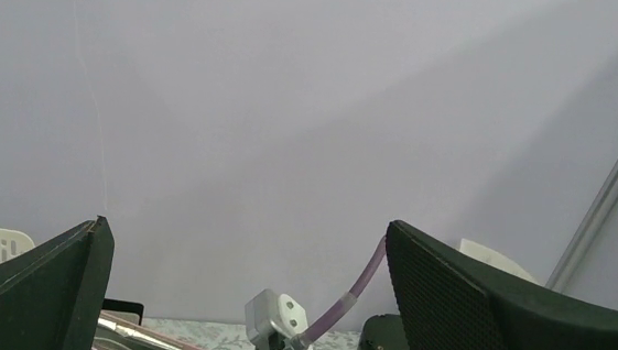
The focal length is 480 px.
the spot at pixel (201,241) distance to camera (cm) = 84
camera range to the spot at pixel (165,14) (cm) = 65
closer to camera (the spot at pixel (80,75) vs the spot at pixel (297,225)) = spot at pixel (80,75)
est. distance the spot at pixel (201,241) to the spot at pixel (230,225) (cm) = 6
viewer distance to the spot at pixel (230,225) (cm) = 84
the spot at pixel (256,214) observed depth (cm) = 84
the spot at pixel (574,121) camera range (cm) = 93
